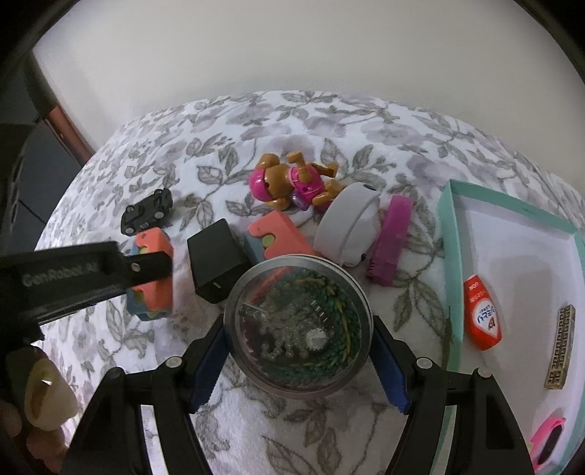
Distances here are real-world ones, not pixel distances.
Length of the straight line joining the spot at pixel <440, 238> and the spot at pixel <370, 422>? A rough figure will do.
Looks like 15 centimeters.
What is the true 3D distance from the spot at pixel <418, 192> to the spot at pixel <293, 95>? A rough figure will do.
Approximately 27 centimeters.
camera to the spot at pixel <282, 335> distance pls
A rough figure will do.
It's about 10 centimeters away.
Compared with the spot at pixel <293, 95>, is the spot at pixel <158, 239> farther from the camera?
no
